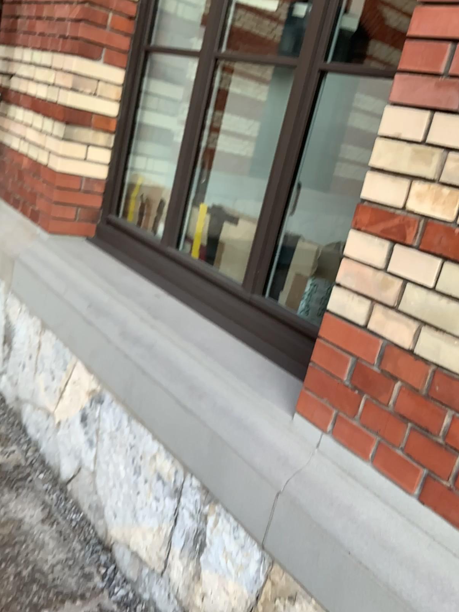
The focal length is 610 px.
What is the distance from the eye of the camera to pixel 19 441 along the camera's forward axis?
8.80ft

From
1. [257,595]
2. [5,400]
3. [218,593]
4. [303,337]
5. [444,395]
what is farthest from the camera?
[5,400]

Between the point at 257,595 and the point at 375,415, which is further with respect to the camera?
the point at 257,595

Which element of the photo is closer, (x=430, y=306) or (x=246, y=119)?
(x=430, y=306)

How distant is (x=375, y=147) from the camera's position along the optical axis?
1.39 m

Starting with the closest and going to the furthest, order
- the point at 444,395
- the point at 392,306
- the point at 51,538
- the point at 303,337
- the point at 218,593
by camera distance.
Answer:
the point at 444,395 → the point at 392,306 → the point at 218,593 → the point at 303,337 → the point at 51,538

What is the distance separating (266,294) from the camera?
2.12 meters

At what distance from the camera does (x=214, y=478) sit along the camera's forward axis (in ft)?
5.50

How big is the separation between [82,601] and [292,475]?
2.94ft

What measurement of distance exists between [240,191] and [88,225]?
734 mm

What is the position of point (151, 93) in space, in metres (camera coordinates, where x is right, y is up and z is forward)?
(-0.37, 1.01, 2.90)

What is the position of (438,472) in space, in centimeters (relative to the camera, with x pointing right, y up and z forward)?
(43, -34, 126)

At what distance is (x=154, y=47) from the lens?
268 cm

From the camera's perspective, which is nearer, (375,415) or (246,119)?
(375,415)

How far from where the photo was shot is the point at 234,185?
9.64 ft

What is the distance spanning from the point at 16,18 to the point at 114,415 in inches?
83.3

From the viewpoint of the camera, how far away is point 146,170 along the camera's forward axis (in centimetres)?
305

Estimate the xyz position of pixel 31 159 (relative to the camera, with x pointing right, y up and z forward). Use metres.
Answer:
(-0.97, 0.72, 3.00)

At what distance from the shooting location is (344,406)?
146 centimetres

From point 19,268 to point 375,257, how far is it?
1.95m

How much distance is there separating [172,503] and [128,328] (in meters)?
0.61

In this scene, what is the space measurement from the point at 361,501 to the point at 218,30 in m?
1.78

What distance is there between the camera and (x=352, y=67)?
1.78 meters
